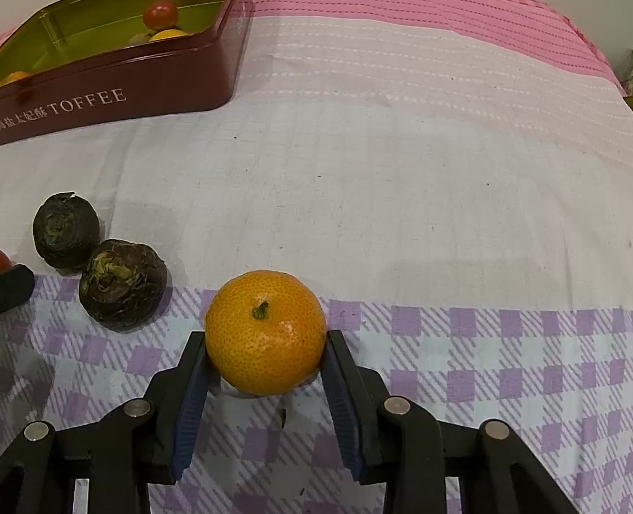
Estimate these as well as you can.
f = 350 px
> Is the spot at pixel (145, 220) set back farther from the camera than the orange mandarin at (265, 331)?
Yes
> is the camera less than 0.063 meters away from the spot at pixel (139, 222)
No
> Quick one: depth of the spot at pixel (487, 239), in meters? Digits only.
0.154
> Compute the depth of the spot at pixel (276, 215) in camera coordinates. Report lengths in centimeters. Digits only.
15.4
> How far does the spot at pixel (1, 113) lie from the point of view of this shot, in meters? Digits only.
0.152
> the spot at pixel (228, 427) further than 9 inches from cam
No
